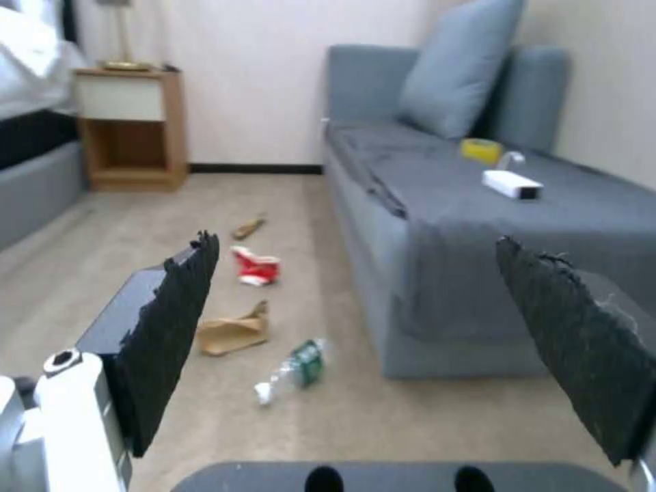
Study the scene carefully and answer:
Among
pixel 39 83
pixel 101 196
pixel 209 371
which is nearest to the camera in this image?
pixel 209 371

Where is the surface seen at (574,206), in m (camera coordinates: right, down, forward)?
(0.549, -0.070, 0.752)

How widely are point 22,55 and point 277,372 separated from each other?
4.283ft

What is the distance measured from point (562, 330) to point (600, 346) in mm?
12

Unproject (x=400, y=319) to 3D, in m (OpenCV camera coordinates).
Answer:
(0.150, 0.115, 0.722)

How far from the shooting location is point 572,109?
1.193m

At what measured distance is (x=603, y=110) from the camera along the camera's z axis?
107.9 centimetres

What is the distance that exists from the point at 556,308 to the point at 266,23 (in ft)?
6.670

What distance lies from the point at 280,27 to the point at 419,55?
2.540ft

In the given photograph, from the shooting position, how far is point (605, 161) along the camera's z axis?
1.070m

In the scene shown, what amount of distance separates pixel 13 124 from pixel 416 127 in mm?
1644

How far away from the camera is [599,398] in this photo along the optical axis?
0.270 feet

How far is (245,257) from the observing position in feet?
3.485

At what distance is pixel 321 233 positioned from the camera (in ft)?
4.663

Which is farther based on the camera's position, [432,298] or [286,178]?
[286,178]

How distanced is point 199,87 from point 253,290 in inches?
49.39

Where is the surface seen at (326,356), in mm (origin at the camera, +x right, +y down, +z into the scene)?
(-10, 203, 836)

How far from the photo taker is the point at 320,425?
67.8cm

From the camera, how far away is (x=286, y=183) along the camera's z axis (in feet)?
6.432

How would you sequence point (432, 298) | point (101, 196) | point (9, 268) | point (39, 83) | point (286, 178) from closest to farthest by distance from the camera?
point (432, 298), point (9, 268), point (39, 83), point (101, 196), point (286, 178)

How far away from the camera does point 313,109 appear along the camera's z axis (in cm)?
201.7

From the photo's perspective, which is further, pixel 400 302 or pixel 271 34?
pixel 271 34

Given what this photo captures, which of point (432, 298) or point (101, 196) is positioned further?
point (101, 196)
